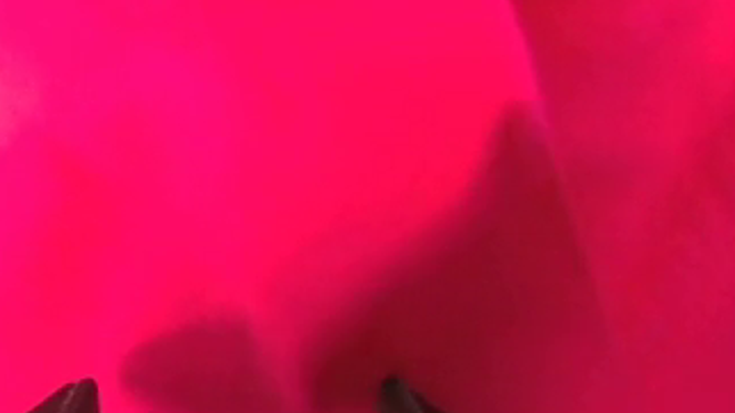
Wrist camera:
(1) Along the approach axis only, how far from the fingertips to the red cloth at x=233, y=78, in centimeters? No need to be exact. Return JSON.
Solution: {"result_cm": 3}
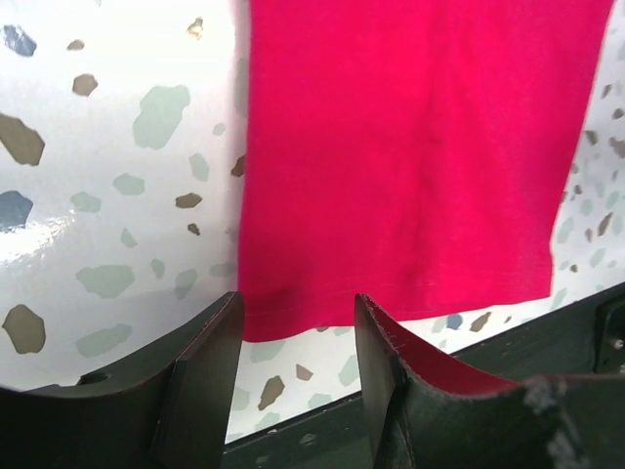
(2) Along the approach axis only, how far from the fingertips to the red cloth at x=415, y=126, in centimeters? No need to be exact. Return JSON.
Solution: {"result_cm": 9}
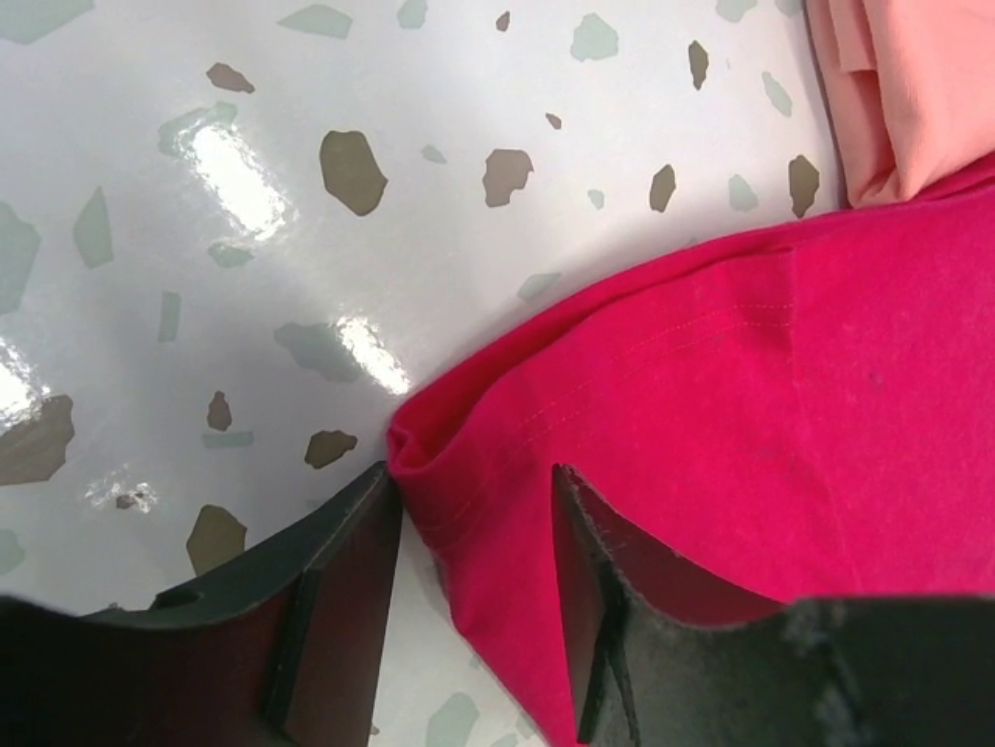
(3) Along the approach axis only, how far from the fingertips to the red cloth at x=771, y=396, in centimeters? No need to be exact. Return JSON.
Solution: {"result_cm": 4}
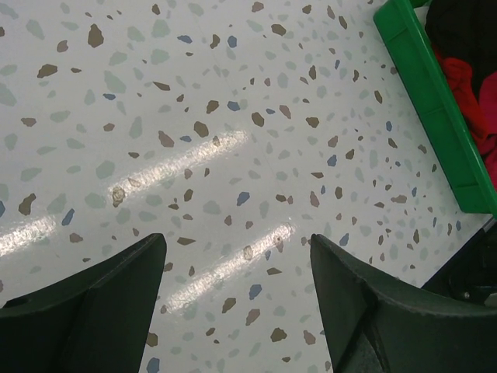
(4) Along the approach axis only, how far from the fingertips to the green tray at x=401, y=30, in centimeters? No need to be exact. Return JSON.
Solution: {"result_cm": 37}
